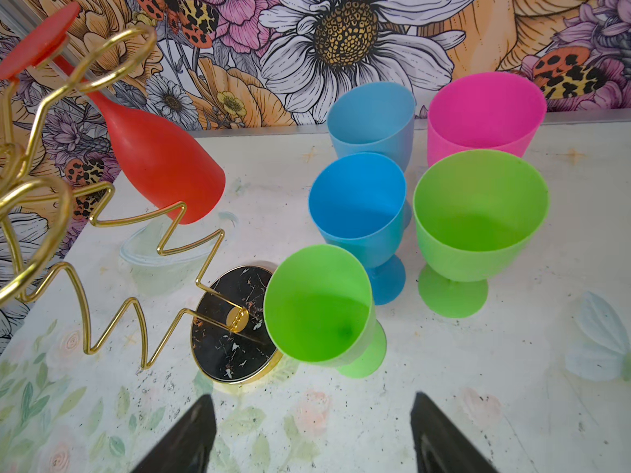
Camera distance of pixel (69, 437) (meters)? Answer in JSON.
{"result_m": 0.392}

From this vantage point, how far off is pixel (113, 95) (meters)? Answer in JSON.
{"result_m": 0.707}

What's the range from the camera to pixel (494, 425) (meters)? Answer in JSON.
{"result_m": 0.258}

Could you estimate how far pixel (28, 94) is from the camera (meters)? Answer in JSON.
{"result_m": 0.584}

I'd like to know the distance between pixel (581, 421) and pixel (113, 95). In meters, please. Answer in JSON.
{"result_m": 1.013}

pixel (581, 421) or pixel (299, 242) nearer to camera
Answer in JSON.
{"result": "pixel (581, 421)"}

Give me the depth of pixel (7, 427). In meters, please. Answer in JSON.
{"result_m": 0.436}

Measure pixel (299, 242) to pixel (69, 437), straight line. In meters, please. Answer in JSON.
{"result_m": 0.444}

